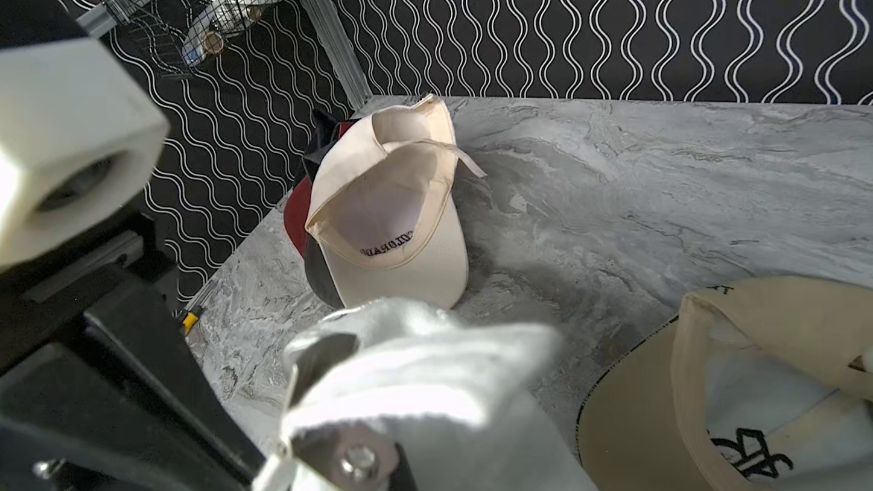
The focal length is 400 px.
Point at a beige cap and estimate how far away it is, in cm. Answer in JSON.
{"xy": [382, 223], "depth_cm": 53.8}
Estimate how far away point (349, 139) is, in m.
0.52
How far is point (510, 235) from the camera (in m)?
0.54
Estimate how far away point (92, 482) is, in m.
0.12
